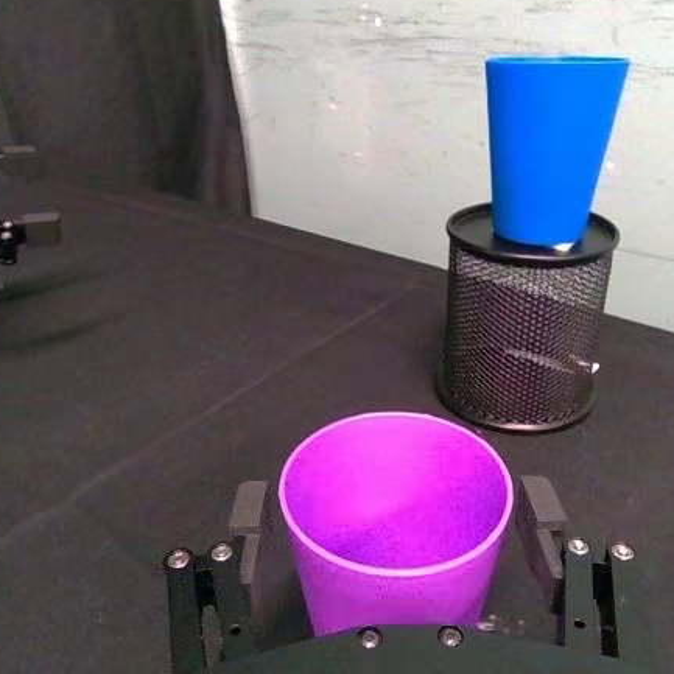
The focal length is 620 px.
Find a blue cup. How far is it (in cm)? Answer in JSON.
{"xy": [553, 105], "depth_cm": 25.7}
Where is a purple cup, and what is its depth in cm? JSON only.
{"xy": [397, 498], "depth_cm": 20.6}
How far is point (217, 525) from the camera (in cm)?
26.0
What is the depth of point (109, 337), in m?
0.417
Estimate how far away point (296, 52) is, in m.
0.912
